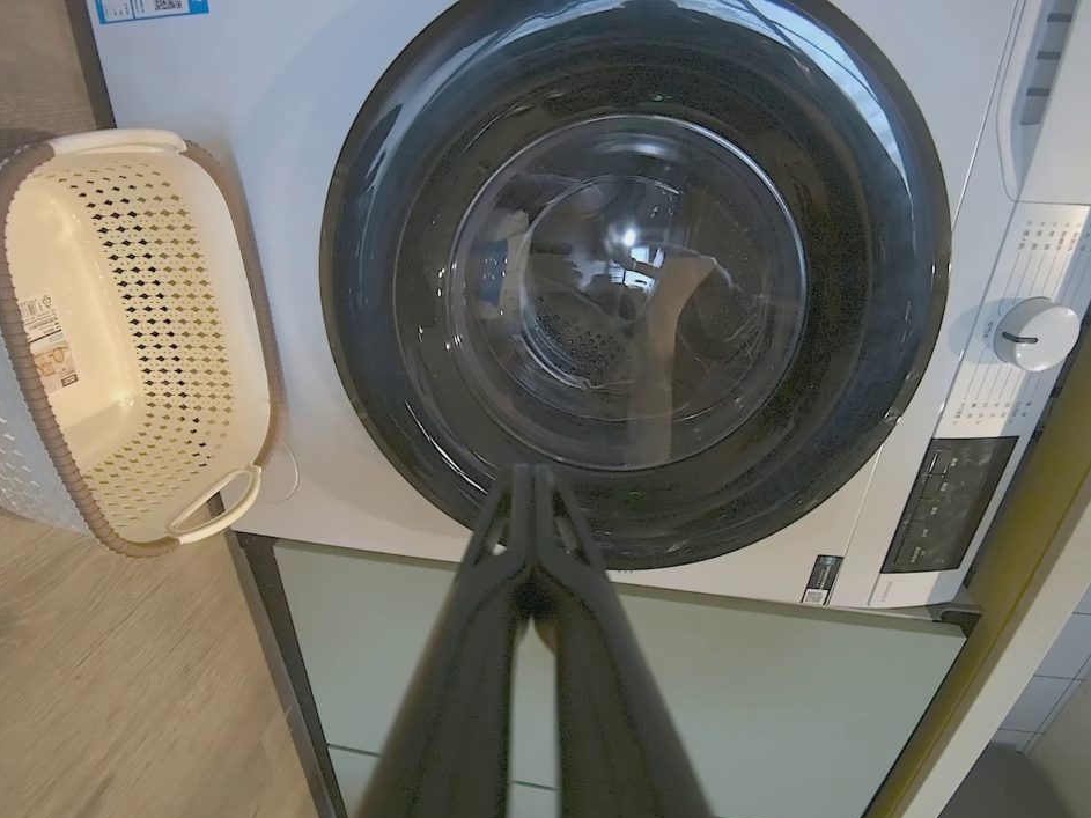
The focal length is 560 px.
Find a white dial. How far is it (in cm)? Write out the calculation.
Position in the image: (1036, 333)
Edges: (1000, 320), (1073, 347)
Apparent span = sqrt((1073 - 1000)^2 + (347 - 320)^2) = 78 px
Actual span: about 5.6 cm
Distance = focal length * actual span / apparent span = 560 * 5.6 / 78 = 40.2 cm
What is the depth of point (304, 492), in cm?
61.3
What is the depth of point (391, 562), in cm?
63.1
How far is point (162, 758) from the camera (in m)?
0.613
